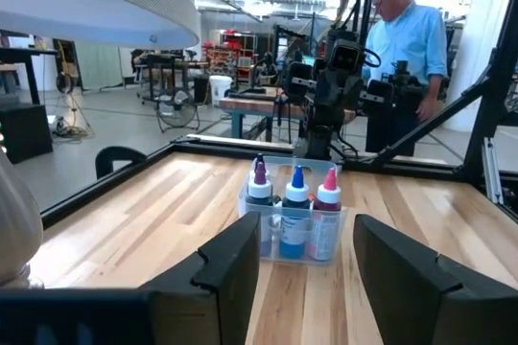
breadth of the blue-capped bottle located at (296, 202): 2.9 cm.
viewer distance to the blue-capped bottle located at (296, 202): 36.2 cm.
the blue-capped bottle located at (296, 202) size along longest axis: 11.2 cm.
